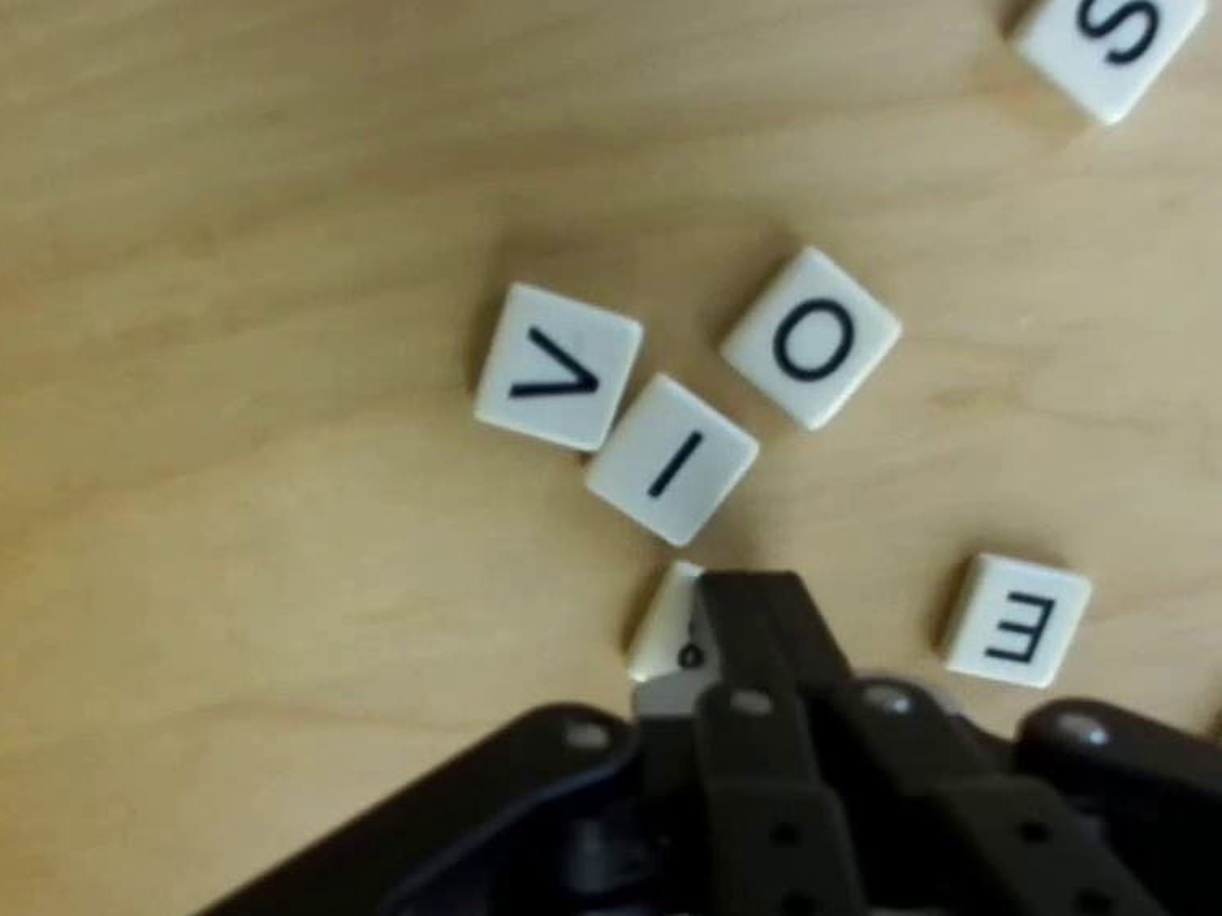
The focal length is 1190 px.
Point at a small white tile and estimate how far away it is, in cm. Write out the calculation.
Location: (669, 468)
Edge pixels: (633, 516), (710, 408)
Size in the image = √((710 - 633)² + (516 - 408)²) = 133 px
Physical size ≈ 1.8 cm
Distance = focal length × physical size / size in the image = 1190 × 1.8 / 133 = 16.1 cm
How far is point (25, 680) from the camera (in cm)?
16.5
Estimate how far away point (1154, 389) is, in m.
0.173
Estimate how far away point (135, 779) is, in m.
0.172
